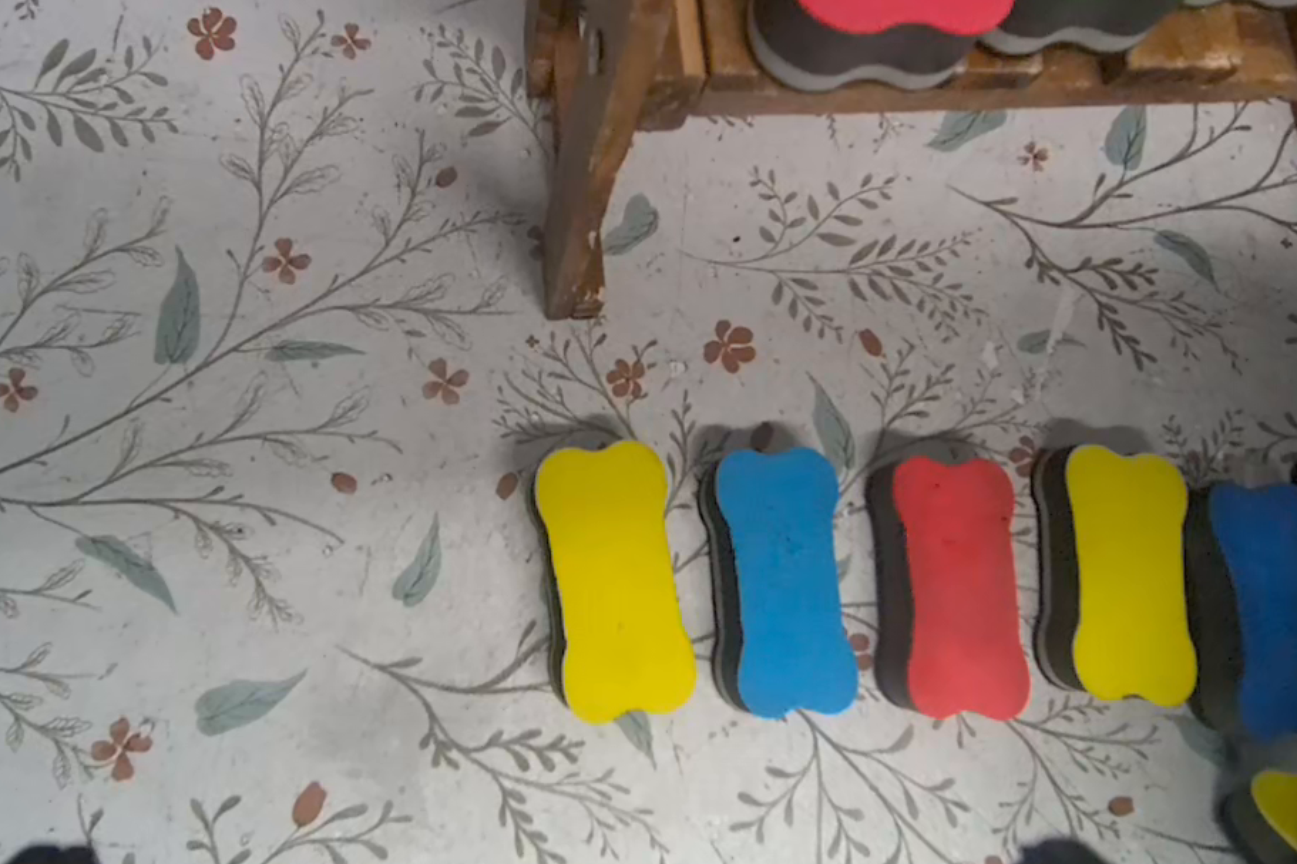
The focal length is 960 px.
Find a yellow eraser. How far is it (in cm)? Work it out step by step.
Position in the image: (601, 496)
Endpoints: (555, 589), (672, 572)
Size in pixels = sqrt((672 - 555)^2 + (589 - 572)^2) = 118 px
True size ≈ 3.4 cm
Depth = focal length * true size / size in pixels = 960 * 3.4 / 118 = 27.7 cm
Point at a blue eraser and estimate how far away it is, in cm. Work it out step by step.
Position in the image: (790, 666)
Endpoints: (720, 586), (838, 579)
Size in pixels = sqrt((838 - 720)^2 + (586 - 579)^2) = 118 px
True size ≈ 3.5 cm
Depth = focal length * true size / size in pixels = 960 * 3.5 / 118 = 28.5 cm
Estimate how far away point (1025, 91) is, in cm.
17.8
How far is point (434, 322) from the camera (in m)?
0.304
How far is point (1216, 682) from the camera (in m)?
0.284
